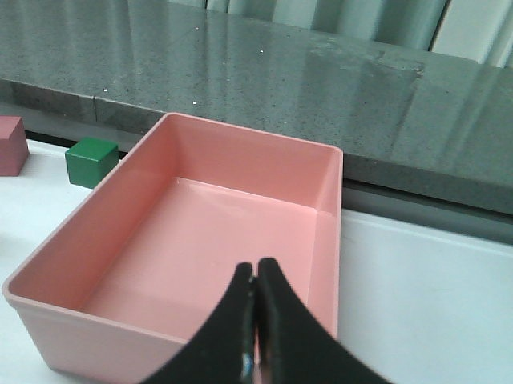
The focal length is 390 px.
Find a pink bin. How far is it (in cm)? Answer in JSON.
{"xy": [207, 196], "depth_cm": 55.5}
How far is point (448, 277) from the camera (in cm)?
49.8
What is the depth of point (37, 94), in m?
0.562
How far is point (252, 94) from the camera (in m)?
0.647
